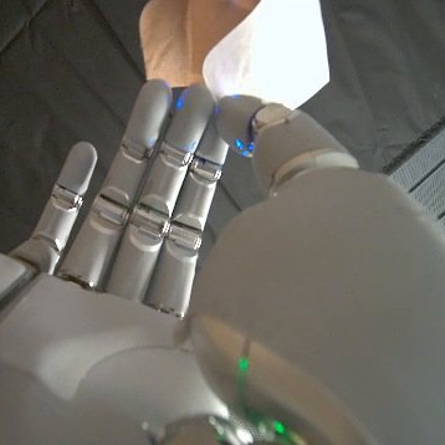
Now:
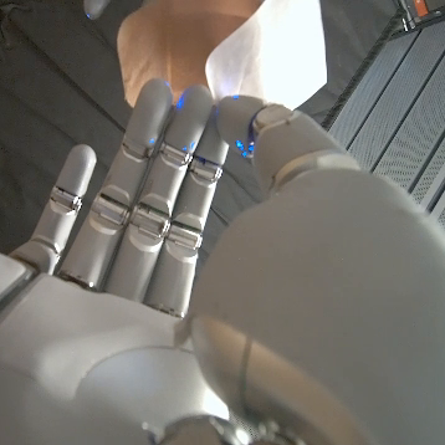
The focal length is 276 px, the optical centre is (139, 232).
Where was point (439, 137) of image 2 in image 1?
out of view
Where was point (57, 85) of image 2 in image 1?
[116, 60]
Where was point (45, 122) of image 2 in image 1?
[96, 96]
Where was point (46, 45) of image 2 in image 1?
[113, 15]
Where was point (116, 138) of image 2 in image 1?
hidden
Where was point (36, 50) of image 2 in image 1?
[102, 19]
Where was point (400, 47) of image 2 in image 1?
out of view
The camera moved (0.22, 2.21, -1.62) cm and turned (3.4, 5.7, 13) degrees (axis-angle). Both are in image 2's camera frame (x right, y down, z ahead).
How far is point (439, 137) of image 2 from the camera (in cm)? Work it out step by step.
In image 1: out of view, so can't triangulate
Depth by eye ≈ 131.6 cm
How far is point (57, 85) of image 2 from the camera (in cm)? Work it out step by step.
In image 1: (116, 60)
Lens distortion: small, but non-square pixels can throw off triangulation
Depth by eye ≈ 56.2 cm
